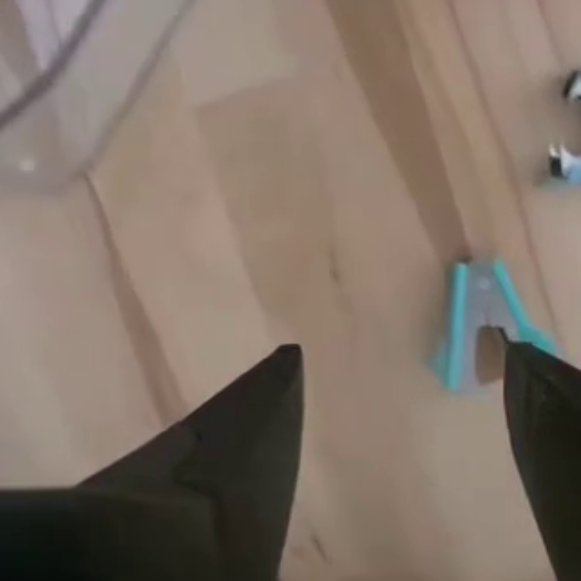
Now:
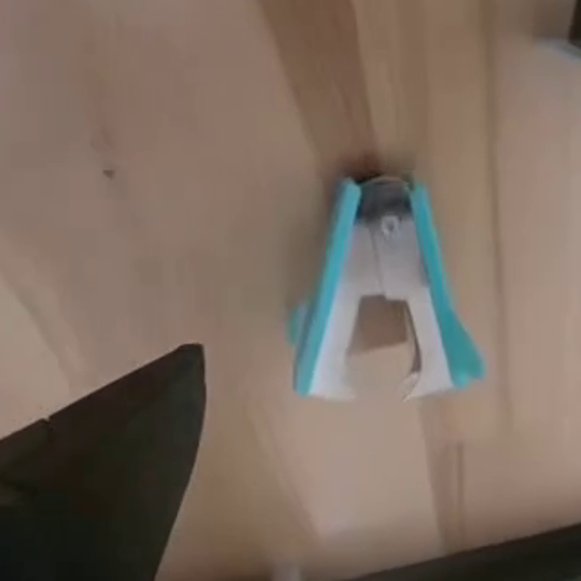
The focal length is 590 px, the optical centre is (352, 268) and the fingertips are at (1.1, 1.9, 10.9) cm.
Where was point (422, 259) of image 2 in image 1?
[506, 300]
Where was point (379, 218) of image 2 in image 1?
[478, 280]
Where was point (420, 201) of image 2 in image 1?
[499, 266]
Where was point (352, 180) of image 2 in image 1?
[460, 262]
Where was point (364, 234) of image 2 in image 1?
[472, 290]
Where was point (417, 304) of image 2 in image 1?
[509, 329]
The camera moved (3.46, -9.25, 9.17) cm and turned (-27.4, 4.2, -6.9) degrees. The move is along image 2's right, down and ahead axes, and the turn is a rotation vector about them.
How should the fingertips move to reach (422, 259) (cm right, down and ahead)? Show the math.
Match in image 1: (506, 300)
Lens distortion: small
With the camera's turn undone = (506, 300) rotated by (27.4, -4.2, 6.9) degrees = (484, 22)
Parallax in y = 22 - 259 = -237 px
Pixels from centre = 22 - 268 = -246 px
Depth = (focal length × move down - pixels from centre × move ahead) / parallax = (590 × (-9.25) - (-246) × 9.17) / (-237) = (-5457.5 - (-2255.82)) / (-237) = -3201.68 / (-237) = 13.5 cm
Right of the camera = (x - centre x) × depth / focal length = (422 - 352) × 13.5 / 590 = 1.6 cm
Down from the camera = (y - centre y) × depth / focal length = (259 - 268) × 13.5 / 590 = -0.2 cm
Offset = (right, down, depth) - fingertips = (1.6, -0.2, 13.5) - (1.1, 1.9, 10.9) = (0.5, -2.1, 2.6) cm
Between the fingers? no
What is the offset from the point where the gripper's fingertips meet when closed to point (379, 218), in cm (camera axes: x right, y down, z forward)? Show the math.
Match in image 1: (478, 280)
Lens distortion: small
With the camera's turn undone = (478, 280) rotated by (27.4, -4.2, 6.9) degrees = (459, -5)
Parallax in y = -5 - 218 = -223 px
Pixels from centre = -5 - 268 = -273 px
Depth = (focal length × move down - pixels from centre × move ahead) / parallax = (590 × (-9.25) - (-273) × 9.17) / (-223) = (-5457.5 - (-2503.41)) / (-223) = -2954.09 / (-223) = 13.2 cm
Right of the camera = (x - centre x) × depth / focal length = (379 - 352) × 13.2 / 590 = 0.6 cm
Down from the camera = (y - centre y) × depth / focal length = (218 - 268) × 13.2 / 590 = -1.1 cm
Offset = (right, down, depth) - fingertips = (0.6, -1.1, 13.2) - (1.1, 1.9, 10.9) = (-0.5, -3.0, 2.3) cm
Between the fingers? no
